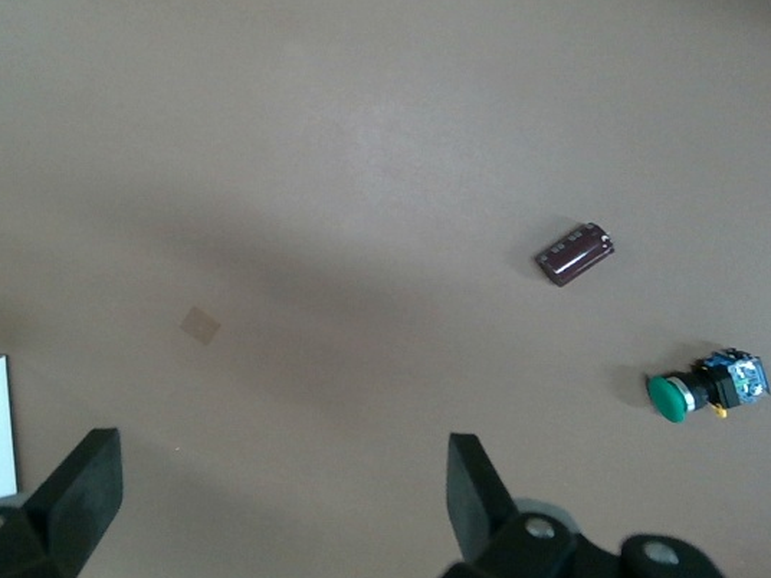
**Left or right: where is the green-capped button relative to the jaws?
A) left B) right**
B

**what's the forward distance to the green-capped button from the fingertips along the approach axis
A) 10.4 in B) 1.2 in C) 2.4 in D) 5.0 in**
A

